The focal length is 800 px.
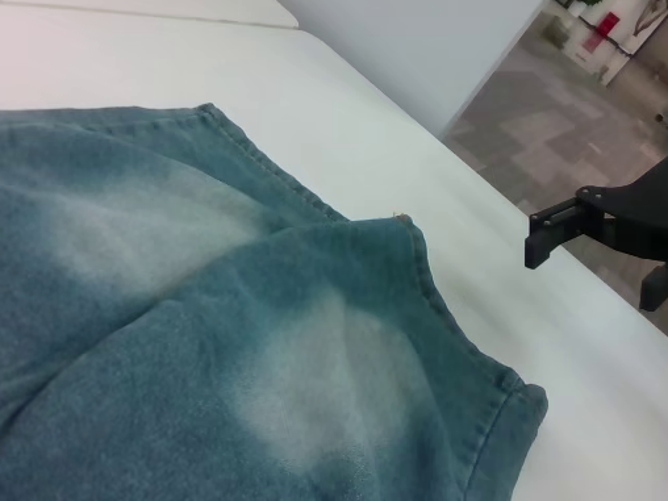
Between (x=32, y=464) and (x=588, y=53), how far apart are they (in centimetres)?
737.1

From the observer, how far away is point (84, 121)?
18.44 inches

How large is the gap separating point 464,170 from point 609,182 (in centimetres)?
404.1

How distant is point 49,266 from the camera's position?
1.130 feet

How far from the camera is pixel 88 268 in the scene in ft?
1.18

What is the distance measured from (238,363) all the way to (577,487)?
251 millimetres

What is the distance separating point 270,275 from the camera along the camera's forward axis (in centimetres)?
42.4

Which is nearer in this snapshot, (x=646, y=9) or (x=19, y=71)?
(x=19, y=71)

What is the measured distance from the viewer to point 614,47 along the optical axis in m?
6.96

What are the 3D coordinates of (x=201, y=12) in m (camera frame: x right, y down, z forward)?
(-0.126, -0.227, 0.773)

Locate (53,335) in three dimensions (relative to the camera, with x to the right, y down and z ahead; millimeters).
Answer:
(-109, 33, 317)

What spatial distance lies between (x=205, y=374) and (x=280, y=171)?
261mm

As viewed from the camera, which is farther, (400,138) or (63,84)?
(400,138)

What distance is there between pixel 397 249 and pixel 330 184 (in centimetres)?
12.0

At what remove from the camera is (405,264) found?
0.54 m

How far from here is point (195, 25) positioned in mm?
737

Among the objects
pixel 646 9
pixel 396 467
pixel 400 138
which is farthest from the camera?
pixel 646 9

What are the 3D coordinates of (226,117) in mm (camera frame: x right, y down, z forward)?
(-79, -98, 593)

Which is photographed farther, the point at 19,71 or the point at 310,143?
the point at 310,143

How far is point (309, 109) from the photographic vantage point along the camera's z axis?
0.74 meters

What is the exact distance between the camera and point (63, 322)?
1.068ft

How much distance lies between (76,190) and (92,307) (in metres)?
0.09

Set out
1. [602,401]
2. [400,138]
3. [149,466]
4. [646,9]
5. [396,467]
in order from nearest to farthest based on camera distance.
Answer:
[149,466] < [396,467] < [602,401] < [400,138] < [646,9]
